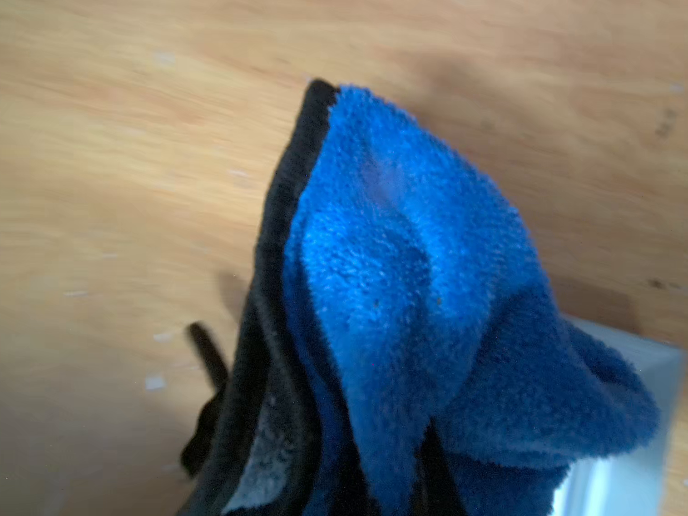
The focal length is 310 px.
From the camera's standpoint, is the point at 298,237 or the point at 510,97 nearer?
the point at 298,237

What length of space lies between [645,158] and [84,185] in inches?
10.95

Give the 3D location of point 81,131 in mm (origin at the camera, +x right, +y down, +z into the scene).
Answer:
(-139, -63, 180)

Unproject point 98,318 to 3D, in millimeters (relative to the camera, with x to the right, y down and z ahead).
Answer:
(-122, 28, 169)

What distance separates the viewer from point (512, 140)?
0.136 meters

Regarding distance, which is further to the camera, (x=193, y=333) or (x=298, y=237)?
(x=193, y=333)

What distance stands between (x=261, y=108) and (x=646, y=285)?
19.7 cm

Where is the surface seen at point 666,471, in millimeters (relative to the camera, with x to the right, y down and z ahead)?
(133, 82, 112)

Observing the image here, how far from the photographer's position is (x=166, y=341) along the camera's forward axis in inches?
6.32

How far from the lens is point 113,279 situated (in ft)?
0.556

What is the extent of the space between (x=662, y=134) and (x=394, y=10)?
0.455 feet

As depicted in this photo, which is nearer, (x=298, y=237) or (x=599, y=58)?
(x=298, y=237)

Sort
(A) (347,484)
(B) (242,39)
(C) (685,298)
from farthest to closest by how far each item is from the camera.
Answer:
1. (B) (242,39)
2. (C) (685,298)
3. (A) (347,484)

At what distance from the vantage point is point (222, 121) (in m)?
0.165

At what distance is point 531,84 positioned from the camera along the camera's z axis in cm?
13.6

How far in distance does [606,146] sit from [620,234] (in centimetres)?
3.9

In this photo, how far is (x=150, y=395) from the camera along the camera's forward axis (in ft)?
0.524

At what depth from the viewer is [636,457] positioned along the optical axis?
4.45 inches

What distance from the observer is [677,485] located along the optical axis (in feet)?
0.362

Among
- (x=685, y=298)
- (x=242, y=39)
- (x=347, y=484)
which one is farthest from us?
(x=242, y=39)

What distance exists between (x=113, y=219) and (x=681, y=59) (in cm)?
28.7

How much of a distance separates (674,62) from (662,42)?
1.0cm

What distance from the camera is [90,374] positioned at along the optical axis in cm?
16.7
